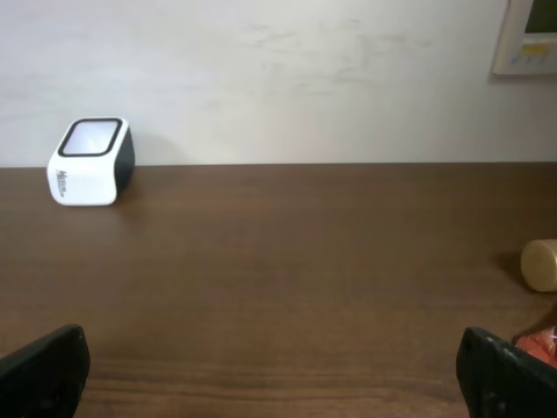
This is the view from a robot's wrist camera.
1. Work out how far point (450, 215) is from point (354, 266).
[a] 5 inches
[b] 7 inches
b
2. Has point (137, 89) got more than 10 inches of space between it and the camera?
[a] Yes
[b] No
a
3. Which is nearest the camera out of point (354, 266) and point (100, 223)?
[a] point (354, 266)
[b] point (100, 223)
a
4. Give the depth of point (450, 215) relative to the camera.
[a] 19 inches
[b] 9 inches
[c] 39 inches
a
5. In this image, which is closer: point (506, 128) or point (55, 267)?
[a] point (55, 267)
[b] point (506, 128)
a
